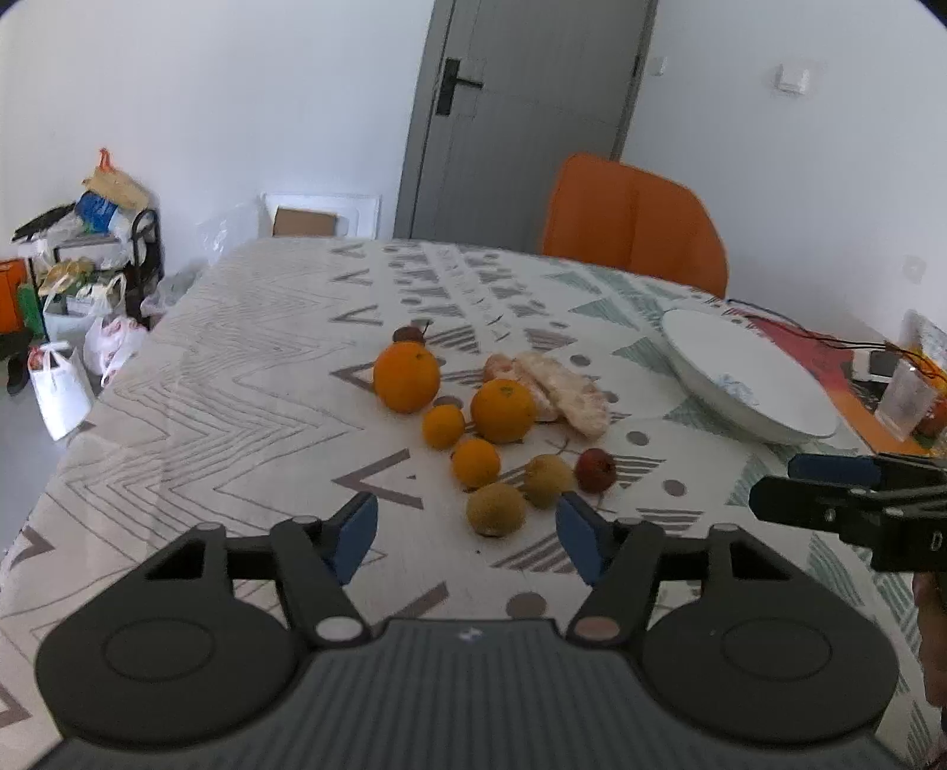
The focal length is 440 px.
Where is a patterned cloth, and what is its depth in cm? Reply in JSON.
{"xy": [244, 418], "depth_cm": 23.1}
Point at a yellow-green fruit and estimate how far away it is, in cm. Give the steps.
Position in the image: (498, 506)
Opposite edges: (466, 509), (525, 509)
Span in pixels = 525 - 466 = 59 px
True span: about 2.8 cm
Depth = focal length * true span / span in pixels = 440 * 2.8 / 59 = 20.9 cm
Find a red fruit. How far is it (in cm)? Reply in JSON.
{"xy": [596, 471], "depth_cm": 23.3}
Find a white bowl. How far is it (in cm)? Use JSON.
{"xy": [734, 370], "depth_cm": 40.3}
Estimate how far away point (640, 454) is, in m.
0.277
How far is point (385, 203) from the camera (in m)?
1.585
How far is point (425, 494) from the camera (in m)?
0.218
